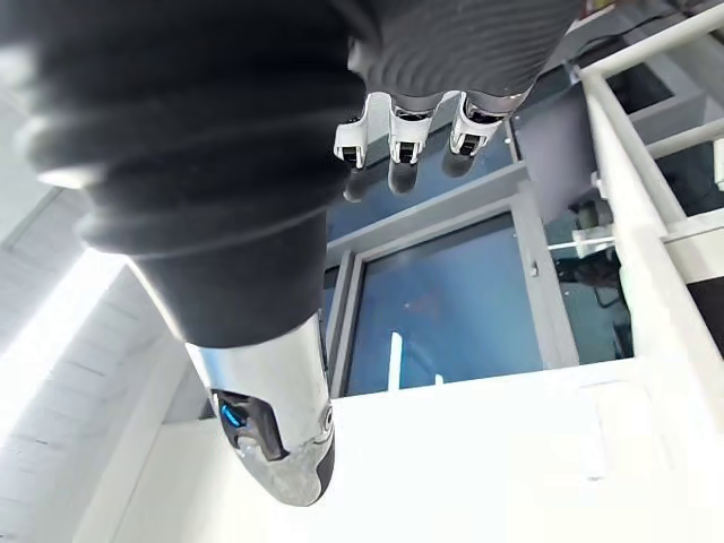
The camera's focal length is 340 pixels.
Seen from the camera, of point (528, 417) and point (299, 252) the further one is point (528, 417).
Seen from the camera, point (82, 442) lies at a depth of 1.78 metres.
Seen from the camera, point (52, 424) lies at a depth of 1.69 metres.
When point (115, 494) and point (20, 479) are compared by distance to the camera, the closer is point (20, 479).
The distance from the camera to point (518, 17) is 0.07 metres.
